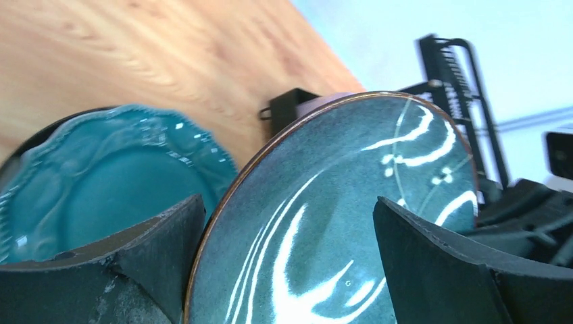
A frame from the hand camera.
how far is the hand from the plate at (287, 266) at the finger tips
1.4 in
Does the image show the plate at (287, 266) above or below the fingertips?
below
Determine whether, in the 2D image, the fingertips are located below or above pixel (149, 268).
above
